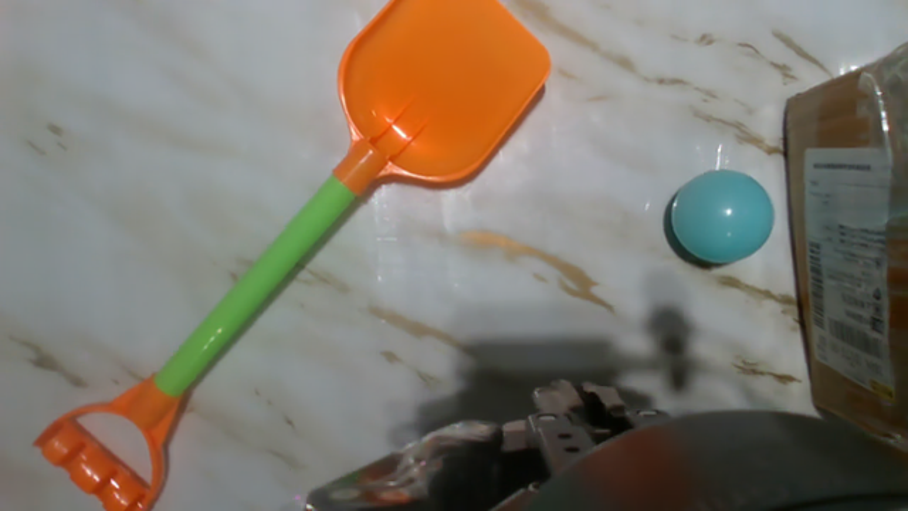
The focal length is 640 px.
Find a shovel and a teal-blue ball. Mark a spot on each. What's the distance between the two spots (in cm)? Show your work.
Shovel: at (446, 64), depth ~ 38.8 cm
Teal-blue ball: at (724, 217), depth ~ 36.5 cm
Offset in the image plane ~ 18.4 cm
Depth offset = 38.8 - 36.5 = 2.3 cm
Straight-line distance = sqrt(offset in the image plane**2 + depth offset**2) = sqrt(18.4**2 + 2.3**2) = 18.5 cm
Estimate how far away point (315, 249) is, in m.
0.409
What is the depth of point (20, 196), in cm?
40.5
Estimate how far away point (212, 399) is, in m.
0.411
